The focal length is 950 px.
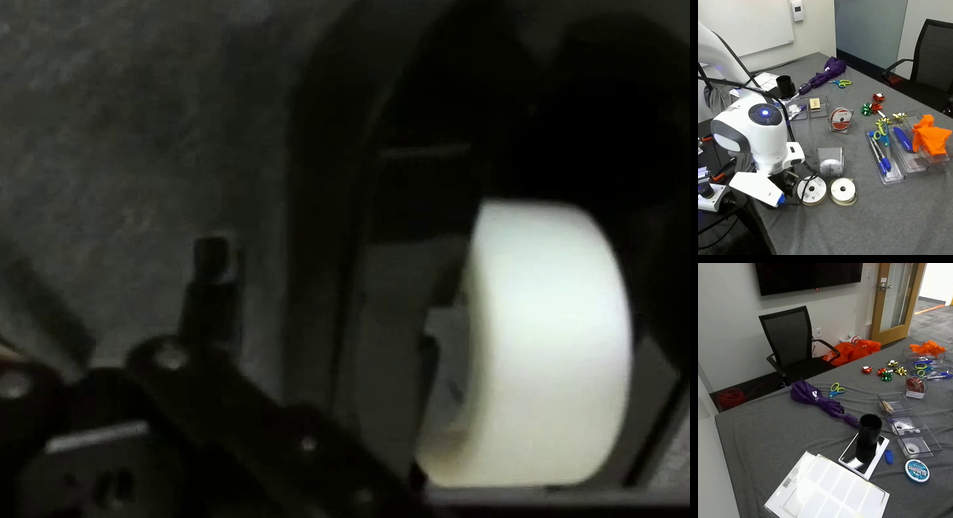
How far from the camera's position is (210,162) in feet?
0.585

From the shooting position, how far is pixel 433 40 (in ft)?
0.420

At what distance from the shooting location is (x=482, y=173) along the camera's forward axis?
139mm

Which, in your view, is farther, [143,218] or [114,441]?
[143,218]

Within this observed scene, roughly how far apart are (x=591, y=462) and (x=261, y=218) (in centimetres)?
7.5

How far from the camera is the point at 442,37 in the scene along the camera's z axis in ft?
0.421

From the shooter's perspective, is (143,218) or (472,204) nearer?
(472,204)

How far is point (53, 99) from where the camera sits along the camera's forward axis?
0.167 meters

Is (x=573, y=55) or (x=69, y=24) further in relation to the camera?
(x=69, y=24)

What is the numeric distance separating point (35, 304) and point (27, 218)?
17 millimetres

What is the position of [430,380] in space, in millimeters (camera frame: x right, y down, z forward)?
(13, 19, 151)

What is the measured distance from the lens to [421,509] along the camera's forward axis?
0.089m

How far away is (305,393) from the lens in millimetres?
164

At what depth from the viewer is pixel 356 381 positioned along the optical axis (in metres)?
0.148

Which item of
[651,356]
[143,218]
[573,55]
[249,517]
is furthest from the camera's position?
[143,218]

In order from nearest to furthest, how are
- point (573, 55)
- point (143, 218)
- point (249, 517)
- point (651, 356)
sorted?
point (249, 517)
point (573, 55)
point (651, 356)
point (143, 218)

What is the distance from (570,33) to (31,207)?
0.330ft

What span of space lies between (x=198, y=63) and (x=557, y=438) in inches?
3.50

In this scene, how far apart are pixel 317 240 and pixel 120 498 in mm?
54

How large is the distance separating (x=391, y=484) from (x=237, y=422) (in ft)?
0.059

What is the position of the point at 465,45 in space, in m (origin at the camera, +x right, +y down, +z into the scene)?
(0.016, -0.029, 0.129)

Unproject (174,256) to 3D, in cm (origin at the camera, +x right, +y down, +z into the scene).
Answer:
(-3.3, 0.0, 18.3)

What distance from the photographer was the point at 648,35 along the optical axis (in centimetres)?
13.3
